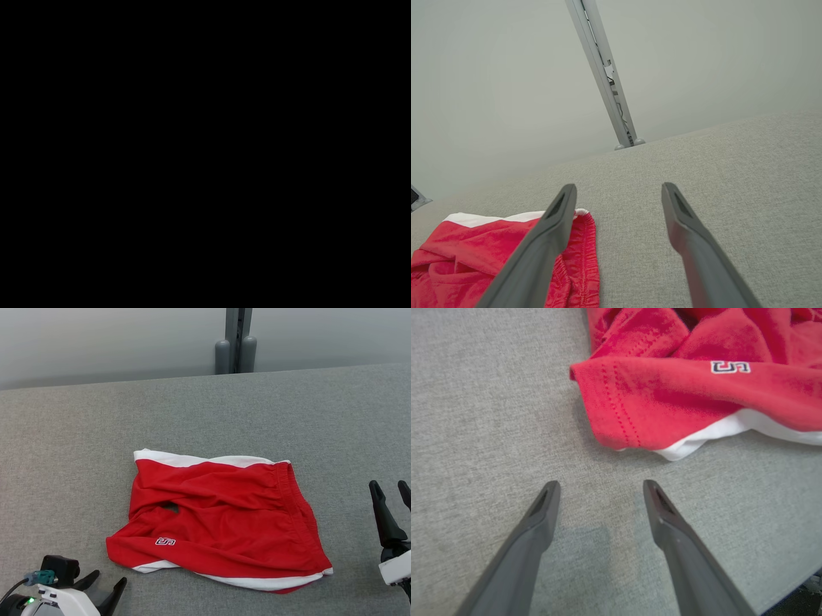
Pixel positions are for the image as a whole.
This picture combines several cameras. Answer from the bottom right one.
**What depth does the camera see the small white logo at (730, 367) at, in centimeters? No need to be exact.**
11 centimeters

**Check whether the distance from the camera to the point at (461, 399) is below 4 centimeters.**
No

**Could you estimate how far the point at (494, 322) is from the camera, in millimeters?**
129 millimeters

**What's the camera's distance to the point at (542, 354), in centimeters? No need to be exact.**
13 centimeters

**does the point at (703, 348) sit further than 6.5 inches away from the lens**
No

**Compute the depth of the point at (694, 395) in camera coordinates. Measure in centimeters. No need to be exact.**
10 centimeters

